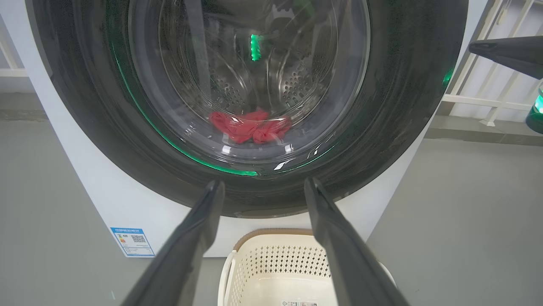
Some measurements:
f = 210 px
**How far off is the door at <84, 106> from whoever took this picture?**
Depth: 25.0 cm.

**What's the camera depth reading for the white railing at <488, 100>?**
130.4 cm.

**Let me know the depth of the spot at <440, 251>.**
61.1 cm from the camera.

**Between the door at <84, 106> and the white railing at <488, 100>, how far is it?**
Roughly 200.3 cm in a straight line.

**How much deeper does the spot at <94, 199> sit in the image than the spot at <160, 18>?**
12.0 cm behind.

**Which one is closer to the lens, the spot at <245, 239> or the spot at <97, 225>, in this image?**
The spot at <245, 239> sits closer.

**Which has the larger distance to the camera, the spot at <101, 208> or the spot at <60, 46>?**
Looks like the spot at <101, 208>.

